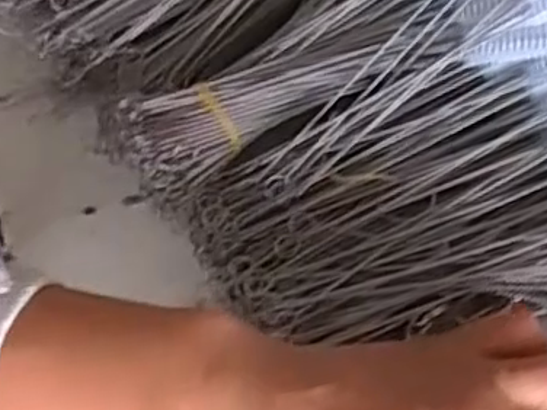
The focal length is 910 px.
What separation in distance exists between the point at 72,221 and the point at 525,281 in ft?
0.648

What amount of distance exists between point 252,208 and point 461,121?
0.096m

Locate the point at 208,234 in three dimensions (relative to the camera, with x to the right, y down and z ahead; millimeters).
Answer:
(-27, 12, 379)

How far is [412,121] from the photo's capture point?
0.380m

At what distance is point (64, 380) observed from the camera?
0.889 feet

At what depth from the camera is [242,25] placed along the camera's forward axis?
16.64 inches

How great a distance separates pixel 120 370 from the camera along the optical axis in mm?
271

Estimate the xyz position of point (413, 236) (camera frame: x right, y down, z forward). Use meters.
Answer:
(0.056, 0.012, 0.358)

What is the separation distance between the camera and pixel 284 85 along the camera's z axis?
0.382 metres

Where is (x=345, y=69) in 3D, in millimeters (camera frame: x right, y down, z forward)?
(30, -57, 379)

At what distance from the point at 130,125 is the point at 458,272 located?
0.149 metres

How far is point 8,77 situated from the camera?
44.0 cm

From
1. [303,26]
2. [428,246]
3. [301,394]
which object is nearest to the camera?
[301,394]

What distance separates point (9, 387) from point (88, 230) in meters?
0.140

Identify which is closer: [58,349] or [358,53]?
[58,349]

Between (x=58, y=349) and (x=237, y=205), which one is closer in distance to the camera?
(x=58, y=349)

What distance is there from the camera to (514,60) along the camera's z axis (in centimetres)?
37.5

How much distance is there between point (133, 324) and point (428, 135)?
0.158 m

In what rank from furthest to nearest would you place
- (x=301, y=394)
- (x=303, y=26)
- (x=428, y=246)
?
(x=303, y=26) > (x=428, y=246) > (x=301, y=394)

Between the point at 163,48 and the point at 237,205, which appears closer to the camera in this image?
the point at 237,205

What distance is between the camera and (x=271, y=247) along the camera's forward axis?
1.206 feet

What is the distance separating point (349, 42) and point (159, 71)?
0.092 m

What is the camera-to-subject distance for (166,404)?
0.265 m
